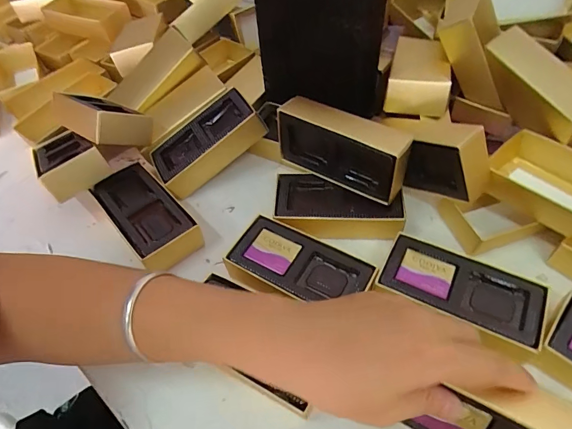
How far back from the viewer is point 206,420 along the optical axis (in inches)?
10.61

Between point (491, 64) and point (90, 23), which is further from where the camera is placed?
point (90, 23)

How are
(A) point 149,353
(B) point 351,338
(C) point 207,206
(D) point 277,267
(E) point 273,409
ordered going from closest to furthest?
(B) point 351,338
(A) point 149,353
(E) point 273,409
(D) point 277,267
(C) point 207,206

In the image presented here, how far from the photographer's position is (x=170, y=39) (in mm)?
446

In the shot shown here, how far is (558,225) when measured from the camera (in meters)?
0.300

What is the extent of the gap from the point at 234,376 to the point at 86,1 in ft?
1.958

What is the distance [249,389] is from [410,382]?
0.131 meters

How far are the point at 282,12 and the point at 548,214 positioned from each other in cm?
29.3

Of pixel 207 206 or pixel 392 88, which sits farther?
pixel 207 206

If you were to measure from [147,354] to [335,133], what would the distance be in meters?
0.215

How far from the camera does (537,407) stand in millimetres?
204

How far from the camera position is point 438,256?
0.301 meters

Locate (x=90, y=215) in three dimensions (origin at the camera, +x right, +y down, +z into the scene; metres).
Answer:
(-0.202, 0.002, 0.402)

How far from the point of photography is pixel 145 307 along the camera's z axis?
0.234 meters

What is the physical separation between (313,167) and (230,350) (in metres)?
0.198

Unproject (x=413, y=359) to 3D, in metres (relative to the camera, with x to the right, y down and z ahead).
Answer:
(0.065, 0.074, 0.192)

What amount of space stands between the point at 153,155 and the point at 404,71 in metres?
0.263

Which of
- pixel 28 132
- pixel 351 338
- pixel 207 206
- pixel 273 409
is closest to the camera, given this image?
pixel 351 338

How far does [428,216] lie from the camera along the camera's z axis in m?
0.361

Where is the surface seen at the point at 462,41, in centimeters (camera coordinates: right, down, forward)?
(15.9, -15.6, 35.0)

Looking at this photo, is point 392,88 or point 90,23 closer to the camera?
point 392,88

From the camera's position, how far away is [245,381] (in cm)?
28.0

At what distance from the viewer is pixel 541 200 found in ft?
0.985
